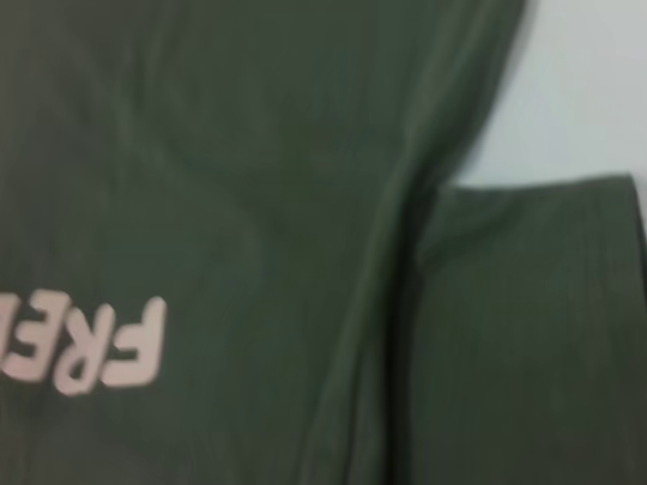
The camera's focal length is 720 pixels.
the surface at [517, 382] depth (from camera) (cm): 28.0
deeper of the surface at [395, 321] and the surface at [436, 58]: surface at [436, 58]
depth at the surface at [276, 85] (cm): 41.9
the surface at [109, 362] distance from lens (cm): 39.4
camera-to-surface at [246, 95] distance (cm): 42.8
